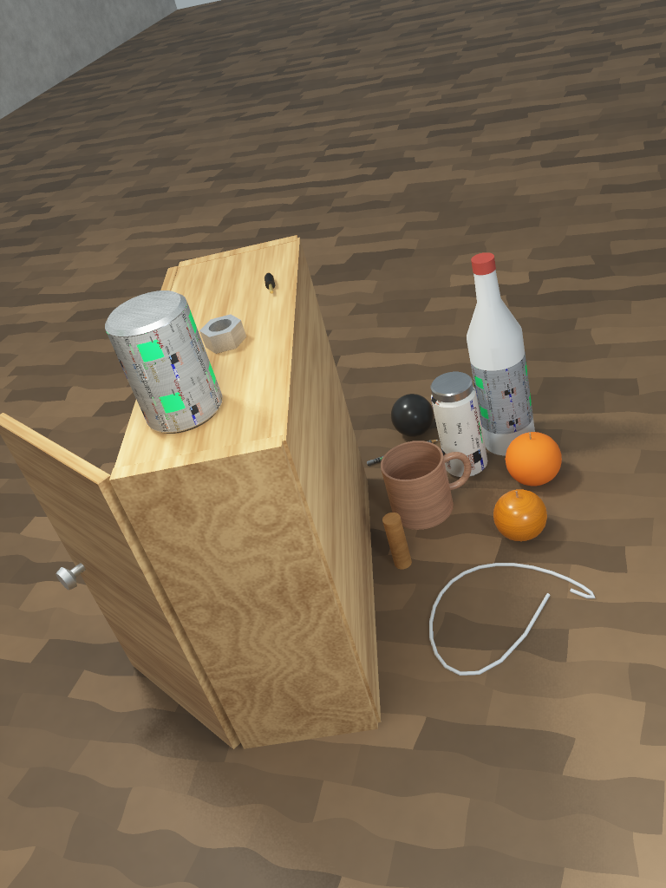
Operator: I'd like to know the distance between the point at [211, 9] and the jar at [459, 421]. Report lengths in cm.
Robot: 474 centimeters
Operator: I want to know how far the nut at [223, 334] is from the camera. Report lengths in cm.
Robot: 89 centimeters
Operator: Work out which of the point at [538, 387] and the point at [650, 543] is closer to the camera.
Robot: The point at [650, 543]
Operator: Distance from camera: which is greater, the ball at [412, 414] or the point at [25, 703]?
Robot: The ball at [412, 414]
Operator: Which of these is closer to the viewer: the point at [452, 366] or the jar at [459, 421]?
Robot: The jar at [459, 421]
